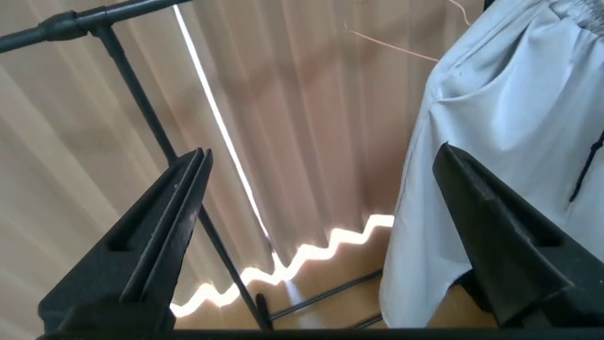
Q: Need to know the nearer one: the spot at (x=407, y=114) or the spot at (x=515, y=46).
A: the spot at (x=515, y=46)
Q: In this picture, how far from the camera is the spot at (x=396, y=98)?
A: approx. 99.7 centimetres
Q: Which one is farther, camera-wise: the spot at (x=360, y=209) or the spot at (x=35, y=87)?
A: the spot at (x=360, y=209)
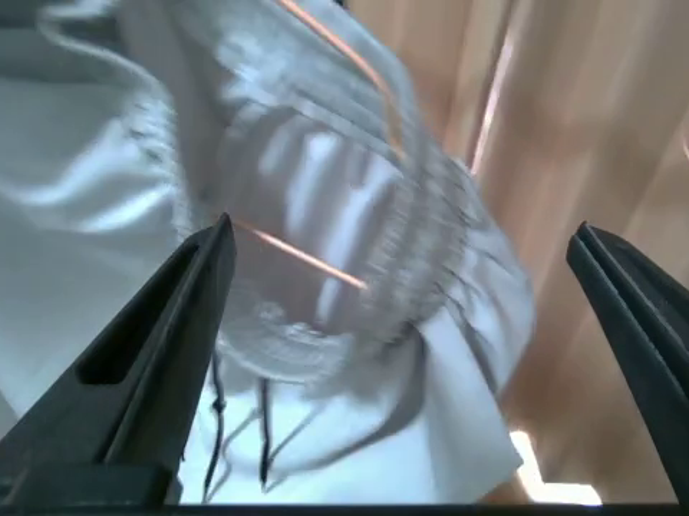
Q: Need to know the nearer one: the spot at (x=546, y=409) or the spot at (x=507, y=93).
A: the spot at (x=507, y=93)
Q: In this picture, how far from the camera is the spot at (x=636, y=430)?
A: approx. 88.7 centimetres
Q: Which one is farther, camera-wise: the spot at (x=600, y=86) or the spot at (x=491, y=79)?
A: the spot at (x=491, y=79)
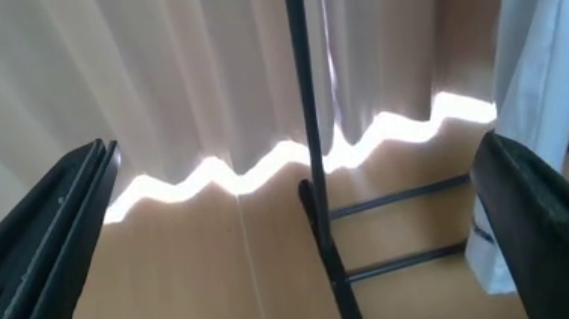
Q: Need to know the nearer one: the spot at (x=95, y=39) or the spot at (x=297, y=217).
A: the spot at (x=95, y=39)
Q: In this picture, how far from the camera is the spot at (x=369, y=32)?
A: approx. 98.9 centimetres
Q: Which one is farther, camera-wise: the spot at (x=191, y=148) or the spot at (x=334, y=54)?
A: the spot at (x=191, y=148)
